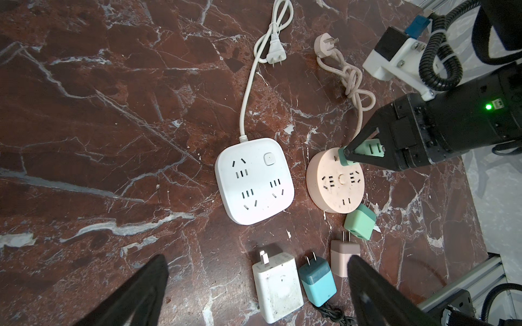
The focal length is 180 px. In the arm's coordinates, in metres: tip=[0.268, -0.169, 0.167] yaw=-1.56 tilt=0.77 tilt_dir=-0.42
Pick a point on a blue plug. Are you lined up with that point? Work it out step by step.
Blue plug: pixel (316, 276)
Spot straight below the gripper: (211, 231)
Gap right in the picture ≈ 0.142 m
Gap up in the picture ≈ -0.061 m
Picture right, in the arm's axes = (cos(yaw), sin(yaw)) = (cos(-1.56), sin(-1.56)) = (0.011, -1.000)
Picture up, in the arm's axes = (-sin(yaw), cos(yaw)) = (1.000, 0.011)
Move = gap right × picture right + gap up × picture up = 0.142 × (0.011, -1.000) + (-0.061) × (1.000, 0.011) = (-0.059, -0.143) m
Target = tip + move = (0.268, -0.169) + (-0.059, -0.143) = (0.209, -0.312) m
Distance to move = √((-0.059)² + (-0.143)²) = 0.155 m
Lined up (within 0.02 m)? 0.155 ≥ 0.02, so no
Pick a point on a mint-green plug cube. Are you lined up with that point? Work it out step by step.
Mint-green plug cube: pixel (359, 222)
Spot straight below the gripper: (211, 231)
Gap right in the picture ≈ 0.237 m
Gap up in the picture ≈ 0.004 m
Picture right, in the arm's axes = (cos(yaw), sin(yaw)) = (cos(-1.56), sin(-1.56)) = (0.011, -1.000)
Picture up, in the arm's axes = (-sin(yaw), cos(yaw)) = (1.000, 0.011)
Move = gap right × picture right + gap up × picture up = 0.237 × (0.011, -1.000) + 0.004 × (1.000, 0.011) = (0.007, -0.237) m
Target = tip + move = (0.268, -0.169) + (0.007, -0.237) = (0.275, -0.406) m
Distance to move = √(0.007² + (-0.237)²) = 0.237 m
Lined up (within 0.02 m)? 0.237 ≥ 0.02, so no
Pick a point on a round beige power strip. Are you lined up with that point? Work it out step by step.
Round beige power strip: pixel (334, 181)
Spot straight below the gripper: (211, 231)
Gap right in the picture ≈ 0.185 m
Gap up in the picture ≈ 0.065 m
Picture right, in the arm's axes = (cos(yaw), sin(yaw)) = (cos(-1.56), sin(-1.56)) = (0.011, -1.000)
Picture up, in the arm's axes = (-sin(yaw), cos(yaw)) = (1.000, 0.011)
Move = gap right × picture right + gap up × picture up = 0.185 × (0.011, -1.000) + 0.065 × (1.000, 0.011) = (0.067, -0.184) m
Target = tip + move = (0.268, -0.169) + (0.067, -0.184) = (0.335, -0.353) m
Distance to move = √(0.067² + (-0.184)²) = 0.196 m
Lined up (within 0.02 m)? 0.196 ≥ 0.02, so no
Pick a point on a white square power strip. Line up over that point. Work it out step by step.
White square power strip: pixel (252, 171)
Spot straight below the gripper: (211, 231)
Gap right in the picture ≈ 0.045 m
Gap up in the picture ≈ 0.071 m
Picture right, in the arm's axes = (cos(yaw), sin(yaw)) = (cos(-1.56), sin(-1.56)) = (0.011, -1.000)
Picture up, in the arm's axes = (-sin(yaw), cos(yaw)) = (1.000, 0.011)
Move = gap right × picture right + gap up × picture up = 0.045 × (0.011, -1.000) + 0.071 × (1.000, 0.011) = (0.071, -0.044) m
Target = tip + move = (0.268, -0.169) + (0.071, -0.044) = (0.339, -0.213) m
Distance to move = √(0.071² + (-0.044)²) = 0.084 m
Lined up before the move (within 0.02 m)? 0.084 ≥ 0.02, so no
